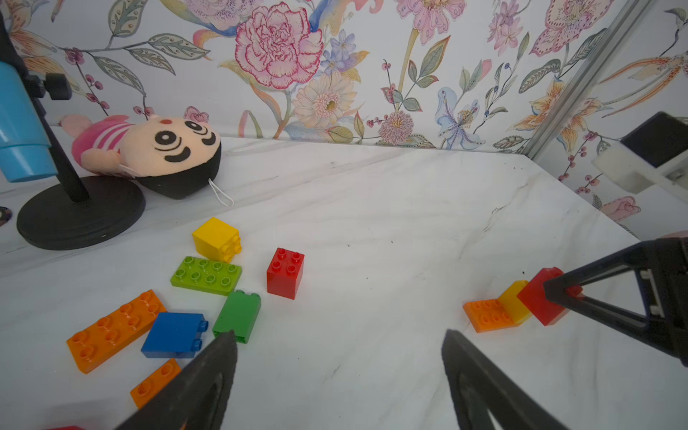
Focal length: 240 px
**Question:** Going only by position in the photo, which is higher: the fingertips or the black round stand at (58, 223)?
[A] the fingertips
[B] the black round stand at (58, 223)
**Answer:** [B] the black round stand at (58, 223)

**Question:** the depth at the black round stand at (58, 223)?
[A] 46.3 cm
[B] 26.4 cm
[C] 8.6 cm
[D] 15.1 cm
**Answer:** [B] 26.4 cm

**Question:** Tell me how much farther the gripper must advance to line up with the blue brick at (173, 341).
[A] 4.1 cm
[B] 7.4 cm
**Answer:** [B] 7.4 cm

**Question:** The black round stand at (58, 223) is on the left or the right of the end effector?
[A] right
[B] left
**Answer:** [B] left

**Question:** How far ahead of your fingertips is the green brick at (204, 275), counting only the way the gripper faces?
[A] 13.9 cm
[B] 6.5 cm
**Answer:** [A] 13.9 cm

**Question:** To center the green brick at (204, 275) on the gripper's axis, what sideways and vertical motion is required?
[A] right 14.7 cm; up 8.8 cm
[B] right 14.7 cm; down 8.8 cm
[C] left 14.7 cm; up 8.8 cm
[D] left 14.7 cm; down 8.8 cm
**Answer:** [D] left 14.7 cm; down 8.8 cm

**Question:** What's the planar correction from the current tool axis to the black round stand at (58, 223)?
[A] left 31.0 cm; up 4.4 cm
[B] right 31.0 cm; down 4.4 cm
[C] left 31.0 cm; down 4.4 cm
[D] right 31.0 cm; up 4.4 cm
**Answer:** [C] left 31.0 cm; down 4.4 cm

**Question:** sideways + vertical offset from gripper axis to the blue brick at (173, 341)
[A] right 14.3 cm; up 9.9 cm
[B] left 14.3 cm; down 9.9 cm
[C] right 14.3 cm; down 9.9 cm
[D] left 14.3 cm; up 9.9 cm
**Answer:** [B] left 14.3 cm; down 9.9 cm

